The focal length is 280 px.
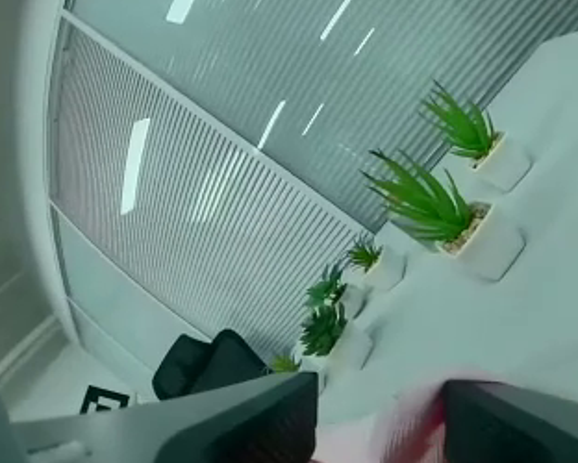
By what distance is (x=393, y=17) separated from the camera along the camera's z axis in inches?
22.19

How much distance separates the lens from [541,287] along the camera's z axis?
124 millimetres

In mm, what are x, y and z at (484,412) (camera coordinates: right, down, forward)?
(49, 50, 54)

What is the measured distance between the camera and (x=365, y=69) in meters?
0.652

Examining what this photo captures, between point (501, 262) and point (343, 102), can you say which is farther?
point (343, 102)

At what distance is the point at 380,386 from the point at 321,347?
0.294ft

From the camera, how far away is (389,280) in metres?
0.372

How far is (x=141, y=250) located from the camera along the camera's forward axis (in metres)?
1.421

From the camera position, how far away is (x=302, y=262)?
102.0cm

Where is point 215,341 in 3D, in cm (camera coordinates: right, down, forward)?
(-36.1, 50.9, 131.7)

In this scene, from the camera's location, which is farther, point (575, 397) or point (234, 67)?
point (234, 67)

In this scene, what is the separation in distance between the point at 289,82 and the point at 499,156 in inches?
26.50

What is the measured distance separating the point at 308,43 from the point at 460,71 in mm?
403

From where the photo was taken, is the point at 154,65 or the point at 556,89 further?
the point at 154,65

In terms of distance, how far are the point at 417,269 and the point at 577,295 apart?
0.795 ft

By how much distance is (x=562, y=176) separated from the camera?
0.154 m

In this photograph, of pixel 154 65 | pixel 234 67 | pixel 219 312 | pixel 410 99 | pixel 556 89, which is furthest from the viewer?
pixel 219 312

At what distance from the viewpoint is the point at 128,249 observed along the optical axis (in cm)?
147.0

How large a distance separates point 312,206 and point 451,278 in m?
0.672

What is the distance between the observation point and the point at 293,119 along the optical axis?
2.624 ft

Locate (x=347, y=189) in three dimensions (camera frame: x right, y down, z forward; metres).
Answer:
(0.170, -0.127, 0.826)

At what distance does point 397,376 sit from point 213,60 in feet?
3.115

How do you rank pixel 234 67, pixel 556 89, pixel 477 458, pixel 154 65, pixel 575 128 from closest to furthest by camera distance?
pixel 477 458
pixel 575 128
pixel 556 89
pixel 234 67
pixel 154 65
